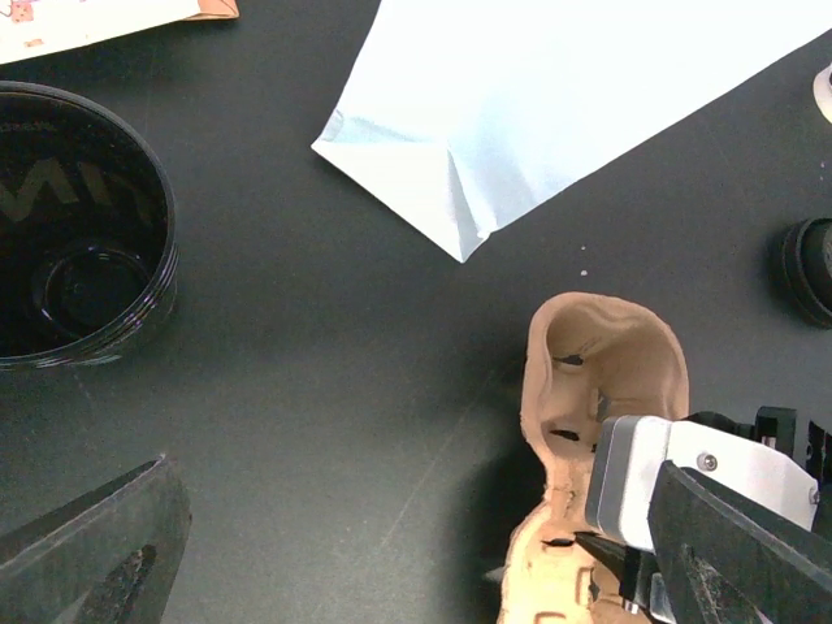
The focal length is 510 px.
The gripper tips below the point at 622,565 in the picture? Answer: no
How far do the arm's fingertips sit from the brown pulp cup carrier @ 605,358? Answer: 0.244 metres
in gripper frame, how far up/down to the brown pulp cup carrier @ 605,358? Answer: down by 0.087 metres
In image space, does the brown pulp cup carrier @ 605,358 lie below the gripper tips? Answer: no
